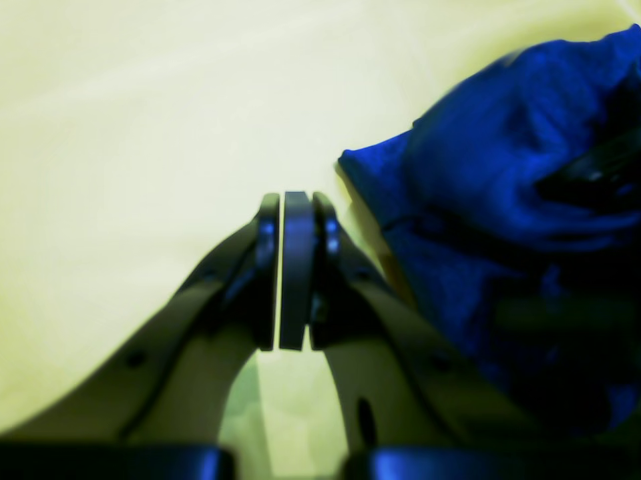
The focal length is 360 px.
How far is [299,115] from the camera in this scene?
0.195 metres

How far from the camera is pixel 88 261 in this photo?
0.513ft

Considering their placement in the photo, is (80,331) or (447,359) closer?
(447,359)

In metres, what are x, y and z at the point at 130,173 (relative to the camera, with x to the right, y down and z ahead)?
(-0.090, -0.032, 0.165)

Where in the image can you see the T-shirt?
[503,174]

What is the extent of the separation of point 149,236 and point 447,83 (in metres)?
0.192

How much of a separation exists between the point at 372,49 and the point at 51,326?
0.715 ft

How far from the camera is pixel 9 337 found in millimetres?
146

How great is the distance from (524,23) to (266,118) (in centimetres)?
19.1

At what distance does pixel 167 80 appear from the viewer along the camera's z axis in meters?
0.176

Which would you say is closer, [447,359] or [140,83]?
[447,359]

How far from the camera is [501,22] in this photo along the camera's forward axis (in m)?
0.243

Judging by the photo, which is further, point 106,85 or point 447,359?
point 106,85

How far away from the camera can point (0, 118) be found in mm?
151

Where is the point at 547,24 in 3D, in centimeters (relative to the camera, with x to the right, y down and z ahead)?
(15.3, -14.6, 25.5)

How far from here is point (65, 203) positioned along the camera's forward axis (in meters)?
0.155

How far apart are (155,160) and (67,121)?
42 millimetres

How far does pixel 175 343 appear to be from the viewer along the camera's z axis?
0.063 m
